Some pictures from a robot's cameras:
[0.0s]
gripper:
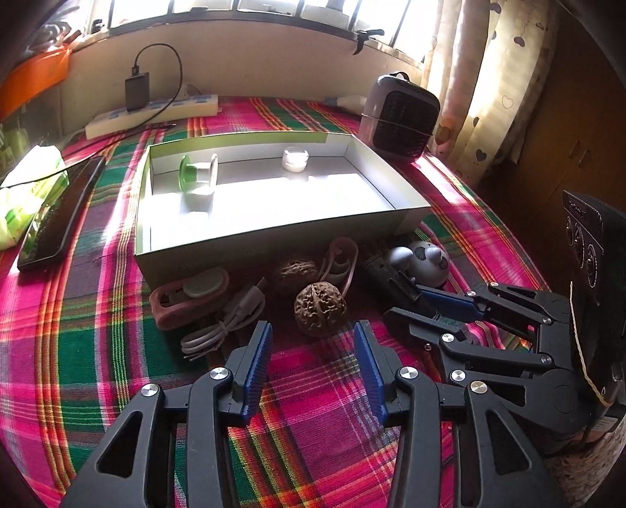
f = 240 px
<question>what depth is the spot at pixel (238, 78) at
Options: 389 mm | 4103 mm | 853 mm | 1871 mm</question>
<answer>389 mm</answer>
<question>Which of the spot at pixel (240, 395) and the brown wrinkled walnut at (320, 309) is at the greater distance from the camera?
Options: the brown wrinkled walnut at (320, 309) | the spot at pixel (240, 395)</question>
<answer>the brown wrinkled walnut at (320, 309)</answer>
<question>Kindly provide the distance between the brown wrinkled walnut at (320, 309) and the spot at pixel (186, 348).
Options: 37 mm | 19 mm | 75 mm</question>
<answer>75 mm</answer>
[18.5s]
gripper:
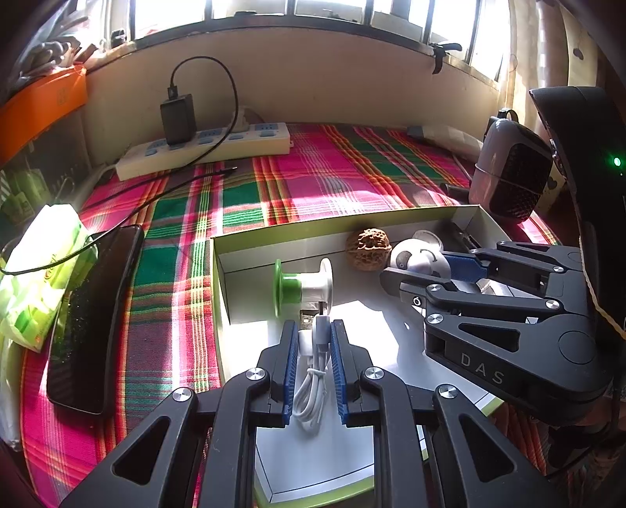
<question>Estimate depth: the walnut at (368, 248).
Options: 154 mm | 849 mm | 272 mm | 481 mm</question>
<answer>154 mm</answer>
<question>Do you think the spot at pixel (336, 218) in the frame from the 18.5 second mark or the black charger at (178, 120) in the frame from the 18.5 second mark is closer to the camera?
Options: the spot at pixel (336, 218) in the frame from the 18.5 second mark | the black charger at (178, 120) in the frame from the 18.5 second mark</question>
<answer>the spot at pixel (336, 218) in the frame from the 18.5 second mark</answer>
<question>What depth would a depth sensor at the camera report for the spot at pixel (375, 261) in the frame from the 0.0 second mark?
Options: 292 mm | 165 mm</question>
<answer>165 mm</answer>
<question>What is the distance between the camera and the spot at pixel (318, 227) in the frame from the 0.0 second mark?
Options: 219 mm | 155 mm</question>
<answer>155 mm</answer>
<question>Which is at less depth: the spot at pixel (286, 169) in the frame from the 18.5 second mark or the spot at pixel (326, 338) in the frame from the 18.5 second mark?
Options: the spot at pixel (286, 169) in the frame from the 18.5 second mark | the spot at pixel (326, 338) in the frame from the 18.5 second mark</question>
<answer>the spot at pixel (326, 338) in the frame from the 18.5 second mark</answer>
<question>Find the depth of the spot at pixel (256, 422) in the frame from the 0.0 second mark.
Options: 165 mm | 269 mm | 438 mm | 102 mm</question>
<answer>102 mm</answer>
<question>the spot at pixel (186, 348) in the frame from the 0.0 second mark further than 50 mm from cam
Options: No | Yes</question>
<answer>Yes</answer>
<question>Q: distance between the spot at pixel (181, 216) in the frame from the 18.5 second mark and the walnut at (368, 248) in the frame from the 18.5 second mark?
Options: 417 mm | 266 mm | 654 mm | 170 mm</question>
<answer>170 mm</answer>
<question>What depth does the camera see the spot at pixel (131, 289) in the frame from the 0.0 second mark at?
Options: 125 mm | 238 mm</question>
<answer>125 mm</answer>
